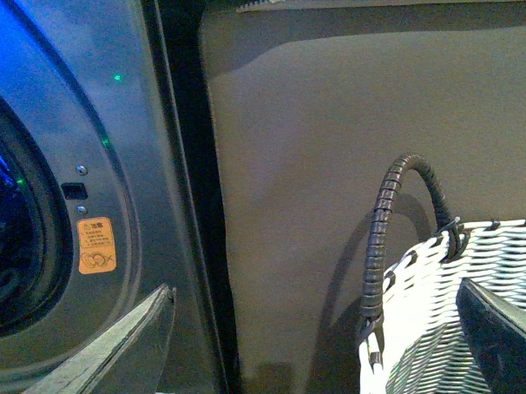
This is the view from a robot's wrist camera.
[request] What's the left-right separation from the fingertips to the dark handle located at (386,226) in meters?
[reply] 0.055 m right.
[request] Which way, and how far, should the hand shift sideways to be centered on the woven basket located at (469,322) in meters?
[reply] 0.042 m right.
[request] How far back from the lens is the dark handle located at (386,226) in meters?
[reply] Roughly 0.200 m.
